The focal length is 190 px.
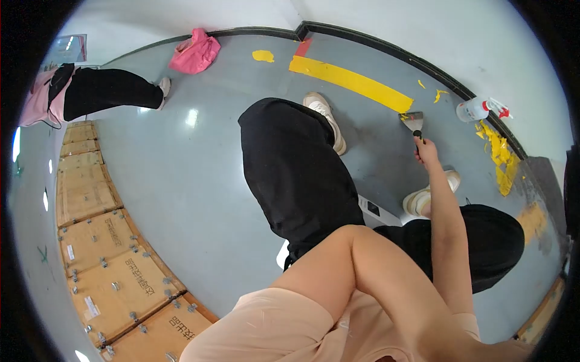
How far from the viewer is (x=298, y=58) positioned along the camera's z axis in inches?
24.67

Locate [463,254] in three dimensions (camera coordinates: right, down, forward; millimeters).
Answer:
(294, 110, 212)

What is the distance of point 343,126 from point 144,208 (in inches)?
79.38

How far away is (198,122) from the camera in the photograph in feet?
2.994

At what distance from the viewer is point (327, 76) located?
61.2 centimetres

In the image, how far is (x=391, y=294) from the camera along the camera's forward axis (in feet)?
0.467

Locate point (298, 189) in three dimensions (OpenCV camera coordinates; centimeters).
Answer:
(0.2, -0.4, 27.5)

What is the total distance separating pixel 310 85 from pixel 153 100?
1.174 meters

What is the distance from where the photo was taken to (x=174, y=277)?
4.816 ft

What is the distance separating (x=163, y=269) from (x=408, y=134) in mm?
2257

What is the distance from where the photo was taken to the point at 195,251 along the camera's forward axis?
124.0cm

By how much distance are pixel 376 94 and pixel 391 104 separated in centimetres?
6.5

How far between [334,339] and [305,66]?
2.703 feet

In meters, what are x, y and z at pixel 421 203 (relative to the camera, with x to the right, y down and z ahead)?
(0.420, 0.035, 0.524)

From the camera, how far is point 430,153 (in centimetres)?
40.6

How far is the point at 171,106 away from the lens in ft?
3.333

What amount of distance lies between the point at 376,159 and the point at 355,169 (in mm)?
90

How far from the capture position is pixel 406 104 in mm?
530
